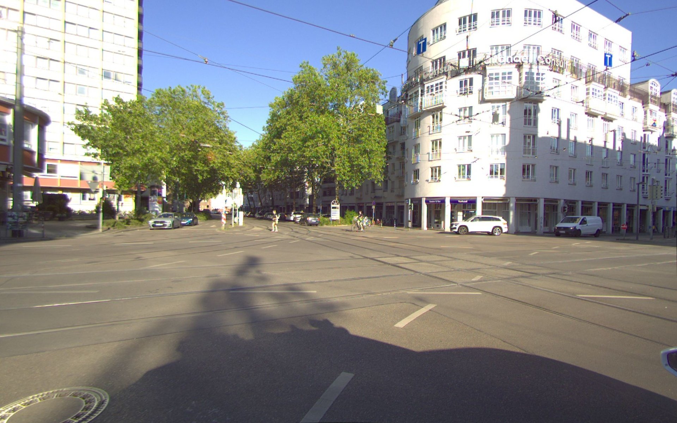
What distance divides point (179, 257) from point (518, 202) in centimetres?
3648

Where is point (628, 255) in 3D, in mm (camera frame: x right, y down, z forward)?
(10868, 1488, 13148)

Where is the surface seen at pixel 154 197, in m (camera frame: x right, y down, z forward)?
(-21.58, -1.80, 40.19)

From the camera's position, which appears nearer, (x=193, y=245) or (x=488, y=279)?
(x=488, y=279)

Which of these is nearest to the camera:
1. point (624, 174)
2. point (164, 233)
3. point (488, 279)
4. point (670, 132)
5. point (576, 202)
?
point (488, 279)

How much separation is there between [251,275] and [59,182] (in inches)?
2253

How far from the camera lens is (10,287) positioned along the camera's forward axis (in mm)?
6267

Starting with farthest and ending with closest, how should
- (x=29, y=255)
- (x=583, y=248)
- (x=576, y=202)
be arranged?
(x=576, y=202)
(x=583, y=248)
(x=29, y=255)

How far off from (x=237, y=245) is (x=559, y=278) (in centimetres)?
1066

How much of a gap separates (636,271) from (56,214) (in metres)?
42.9

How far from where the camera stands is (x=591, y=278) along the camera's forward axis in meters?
8.19

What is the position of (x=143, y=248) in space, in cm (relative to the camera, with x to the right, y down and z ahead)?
(-696, 116, 1222)

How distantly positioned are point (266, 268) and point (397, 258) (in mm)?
4202

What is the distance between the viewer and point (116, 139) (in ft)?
85.0

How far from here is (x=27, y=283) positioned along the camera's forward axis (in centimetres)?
657

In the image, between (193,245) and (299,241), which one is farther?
(299,241)

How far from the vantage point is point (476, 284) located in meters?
7.33

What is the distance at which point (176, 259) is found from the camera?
9661mm

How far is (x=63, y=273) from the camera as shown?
24.8 feet

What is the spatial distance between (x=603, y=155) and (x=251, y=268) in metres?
45.0

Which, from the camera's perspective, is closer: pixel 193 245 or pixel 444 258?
pixel 444 258

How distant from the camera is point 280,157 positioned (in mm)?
49135

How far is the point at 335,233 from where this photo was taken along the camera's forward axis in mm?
21537
